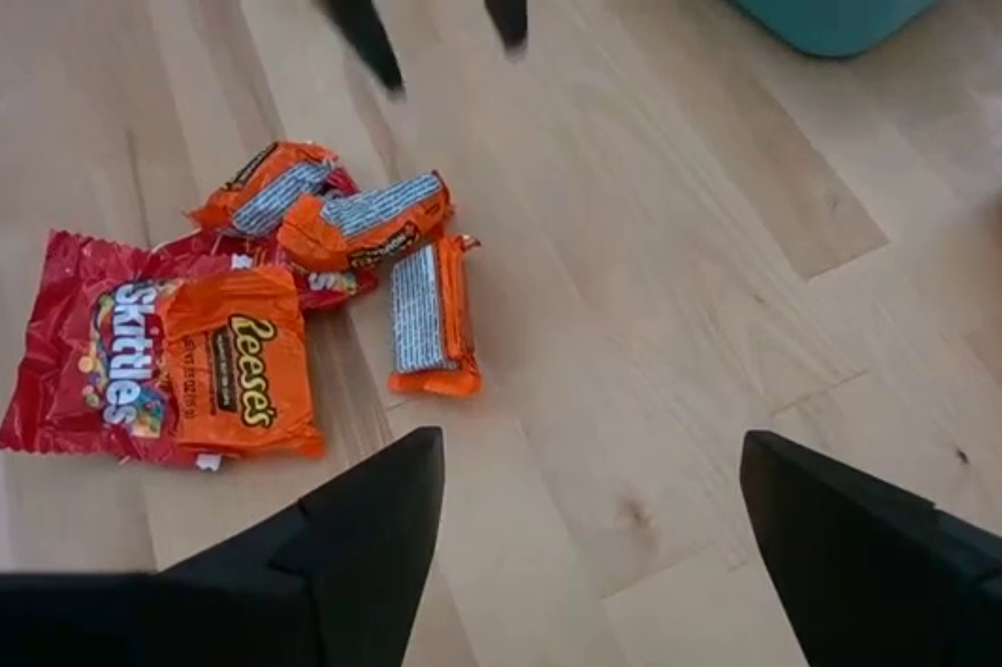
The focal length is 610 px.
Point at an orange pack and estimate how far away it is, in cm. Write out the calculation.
Location: (232, 317)
Endpoints: (224, 274), (252, 456)
Span in pixels = √((252 - 224)² + (456 - 274)²) = 184 px
Physical span ≈ 6.8 cm
Depth = focal length × physical span / span in pixels = 610 × 6.8 / 184 = 22.5 cm
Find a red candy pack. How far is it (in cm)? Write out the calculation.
Location: (91, 404)
Endpoints: (94, 452), (132, 248)
Span in pixels = √((132 - 94)² + (452 - 248)²) = 208 px
Physical span ≈ 7.8 cm
Depth = focal length × physical span / span in pixels = 610 × 7.8 / 208 = 22.9 cm
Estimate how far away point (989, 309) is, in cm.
26.1
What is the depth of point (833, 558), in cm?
7.8
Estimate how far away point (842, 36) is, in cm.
30.4
